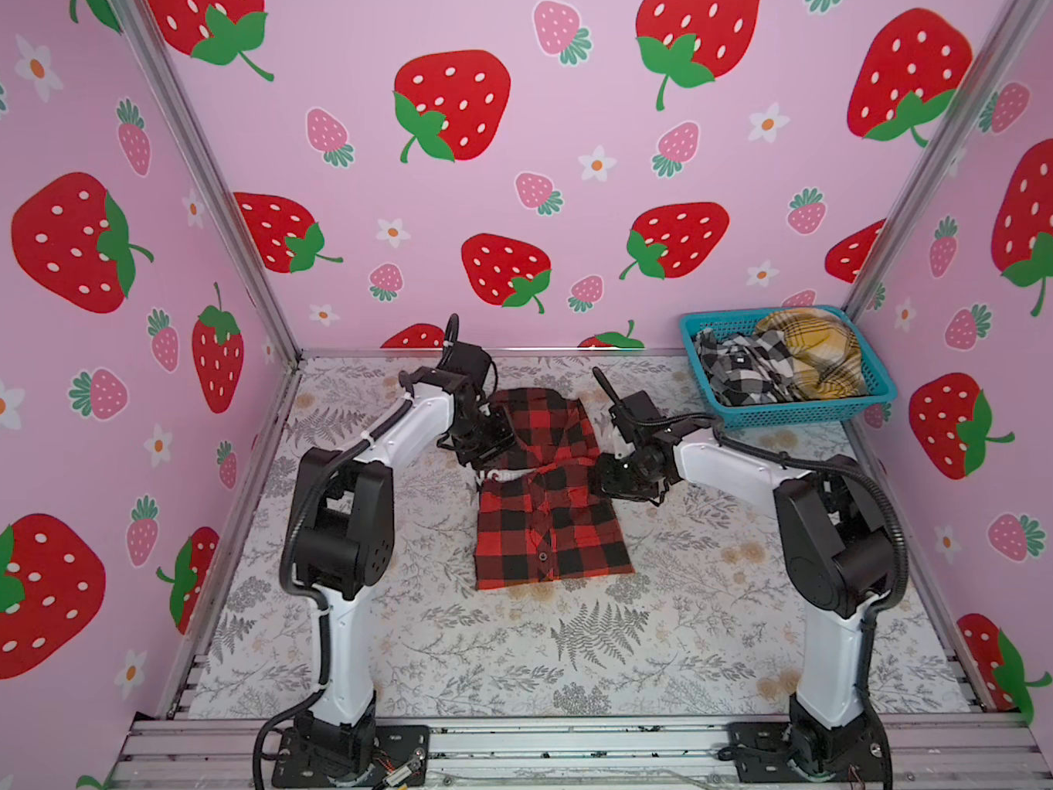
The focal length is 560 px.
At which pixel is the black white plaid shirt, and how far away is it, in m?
(756, 369), 1.075 m
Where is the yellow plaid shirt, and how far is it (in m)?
(827, 359), 1.085 m
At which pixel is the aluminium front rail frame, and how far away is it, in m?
(178, 775), 0.740 m
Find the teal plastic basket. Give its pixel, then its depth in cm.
(762, 366), 108.2 cm
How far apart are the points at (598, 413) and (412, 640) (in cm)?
53.9
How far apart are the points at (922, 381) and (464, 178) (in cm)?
86.1
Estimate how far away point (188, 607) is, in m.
0.90
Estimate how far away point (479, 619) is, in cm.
87.2
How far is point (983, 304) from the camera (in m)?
0.85
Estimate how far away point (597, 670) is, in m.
0.83
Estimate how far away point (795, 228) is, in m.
1.05
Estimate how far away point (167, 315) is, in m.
0.85
